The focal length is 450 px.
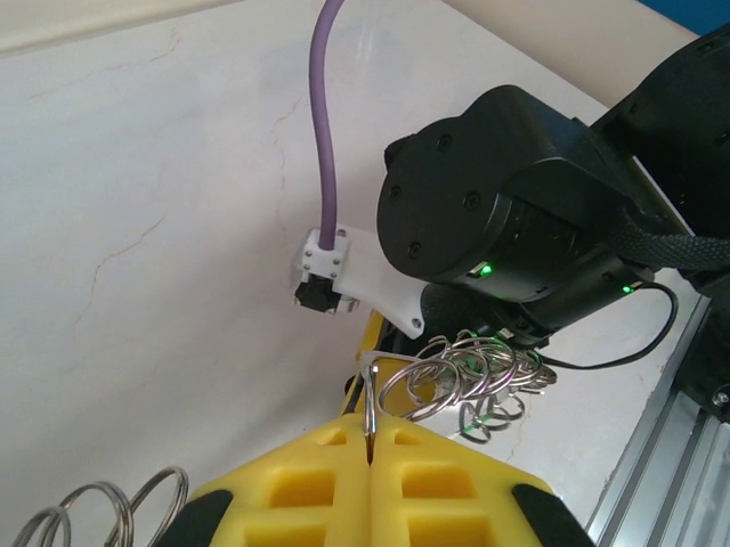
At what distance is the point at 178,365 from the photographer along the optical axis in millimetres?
333

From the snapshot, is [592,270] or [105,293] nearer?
[592,270]

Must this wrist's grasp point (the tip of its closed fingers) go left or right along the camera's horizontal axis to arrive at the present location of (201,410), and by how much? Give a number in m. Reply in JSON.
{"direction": "left", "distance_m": 0.119}

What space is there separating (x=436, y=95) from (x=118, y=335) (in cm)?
48.6

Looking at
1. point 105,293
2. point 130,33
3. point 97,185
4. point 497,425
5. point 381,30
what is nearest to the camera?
point 497,425

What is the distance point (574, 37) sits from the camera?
0.692 meters

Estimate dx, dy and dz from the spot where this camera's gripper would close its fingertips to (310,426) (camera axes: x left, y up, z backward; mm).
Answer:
(42, -78, -235)

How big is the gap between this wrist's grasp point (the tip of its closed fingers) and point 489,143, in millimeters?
95

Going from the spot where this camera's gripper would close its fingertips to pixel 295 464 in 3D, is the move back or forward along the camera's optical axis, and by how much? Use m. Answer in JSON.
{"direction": "back", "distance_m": 0.022}

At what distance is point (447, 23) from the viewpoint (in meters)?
0.732

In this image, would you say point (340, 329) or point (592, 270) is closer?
point (592, 270)

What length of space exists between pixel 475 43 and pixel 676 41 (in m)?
0.277

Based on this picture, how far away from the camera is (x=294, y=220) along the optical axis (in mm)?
434

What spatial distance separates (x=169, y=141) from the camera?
45.8 centimetres

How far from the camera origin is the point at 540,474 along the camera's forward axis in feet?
1.126

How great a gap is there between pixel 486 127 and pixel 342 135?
1.313ft

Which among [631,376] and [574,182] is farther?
[631,376]

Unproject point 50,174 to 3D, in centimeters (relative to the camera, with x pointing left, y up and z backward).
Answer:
(28.7, 8.9, -40.5)

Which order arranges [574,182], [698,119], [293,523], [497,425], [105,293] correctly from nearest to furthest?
[293,523]
[574,182]
[698,119]
[497,425]
[105,293]

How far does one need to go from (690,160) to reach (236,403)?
0.301 metres

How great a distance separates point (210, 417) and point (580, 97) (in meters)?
0.685

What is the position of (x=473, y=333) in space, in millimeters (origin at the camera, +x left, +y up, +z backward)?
(-52, -29, -216)

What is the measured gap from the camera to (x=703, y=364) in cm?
42.4

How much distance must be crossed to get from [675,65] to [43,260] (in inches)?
16.75

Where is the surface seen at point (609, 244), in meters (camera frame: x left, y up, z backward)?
(-0.085, 0.010, -0.155)

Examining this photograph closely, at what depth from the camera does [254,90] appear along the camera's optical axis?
1.747 ft

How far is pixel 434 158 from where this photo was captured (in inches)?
6.18
